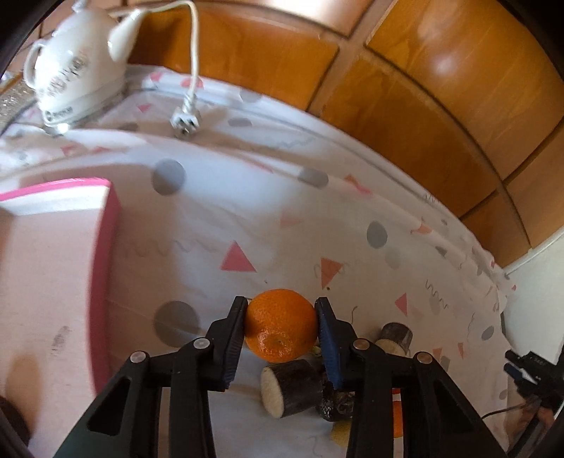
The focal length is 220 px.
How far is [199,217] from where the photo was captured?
16.3 cm

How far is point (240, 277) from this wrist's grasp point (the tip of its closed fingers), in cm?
4.0

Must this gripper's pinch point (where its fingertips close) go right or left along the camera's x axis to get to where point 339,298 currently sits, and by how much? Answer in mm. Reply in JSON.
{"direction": "right", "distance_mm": 52}

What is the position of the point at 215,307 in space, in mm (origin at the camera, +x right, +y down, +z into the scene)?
(-44, 42, 138)

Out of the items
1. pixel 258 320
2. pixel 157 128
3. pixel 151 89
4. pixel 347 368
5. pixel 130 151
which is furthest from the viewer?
pixel 151 89

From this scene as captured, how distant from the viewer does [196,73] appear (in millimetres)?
148

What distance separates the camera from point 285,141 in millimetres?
248

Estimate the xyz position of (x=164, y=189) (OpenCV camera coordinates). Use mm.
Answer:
(-97, -47, 159)

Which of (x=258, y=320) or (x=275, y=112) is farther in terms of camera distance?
(x=275, y=112)

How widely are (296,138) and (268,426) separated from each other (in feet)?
0.978

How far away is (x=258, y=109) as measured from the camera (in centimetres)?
25.3

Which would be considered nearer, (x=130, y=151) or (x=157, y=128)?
(x=130, y=151)

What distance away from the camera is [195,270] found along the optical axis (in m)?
0.144

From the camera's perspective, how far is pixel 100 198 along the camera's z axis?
0.363ft

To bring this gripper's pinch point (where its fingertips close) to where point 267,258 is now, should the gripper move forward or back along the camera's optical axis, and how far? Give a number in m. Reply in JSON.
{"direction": "forward", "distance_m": 0.042}

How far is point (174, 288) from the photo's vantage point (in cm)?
13.2

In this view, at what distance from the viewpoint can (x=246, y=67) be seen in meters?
0.226

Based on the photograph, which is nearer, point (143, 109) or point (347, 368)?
point (347, 368)

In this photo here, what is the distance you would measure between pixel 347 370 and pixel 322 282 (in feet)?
0.399

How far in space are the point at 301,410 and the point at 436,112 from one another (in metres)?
0.383

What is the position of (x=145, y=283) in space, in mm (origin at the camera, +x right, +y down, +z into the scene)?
(-91, 25, 125)

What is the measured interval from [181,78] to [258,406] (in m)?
0.385

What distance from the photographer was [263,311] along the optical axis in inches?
3.88

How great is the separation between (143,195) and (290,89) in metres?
0.241

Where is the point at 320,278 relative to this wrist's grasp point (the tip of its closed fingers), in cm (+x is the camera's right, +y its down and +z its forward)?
(3.5, -0.6, 5.3)

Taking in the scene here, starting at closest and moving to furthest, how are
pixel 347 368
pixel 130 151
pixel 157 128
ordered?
pixel 347 368 → pixel 130 151 → pixel 157 128

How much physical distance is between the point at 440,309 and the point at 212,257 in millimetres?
299
